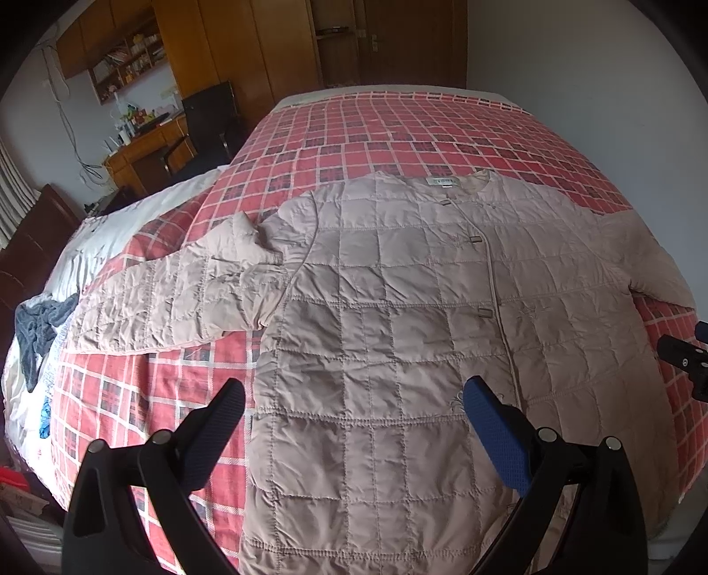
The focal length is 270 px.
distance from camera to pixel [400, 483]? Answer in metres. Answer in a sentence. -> From the viewpoint of this photo, pixel [400, 483] is 0.162 metres away.
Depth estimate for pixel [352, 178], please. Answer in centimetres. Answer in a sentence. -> The z-distance from the camera to pixel [352, 178] is 38.8 centimetres.
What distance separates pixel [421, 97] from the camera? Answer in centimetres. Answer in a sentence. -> The camera sees pixel [421, 97] at a depth of 70.1 centimetres.
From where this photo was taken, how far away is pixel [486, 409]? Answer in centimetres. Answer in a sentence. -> From the lens, pixel [486, 409] is about 8.3 centimetres away.
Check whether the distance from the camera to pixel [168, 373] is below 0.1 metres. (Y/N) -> N.
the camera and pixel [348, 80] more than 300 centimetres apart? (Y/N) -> N.
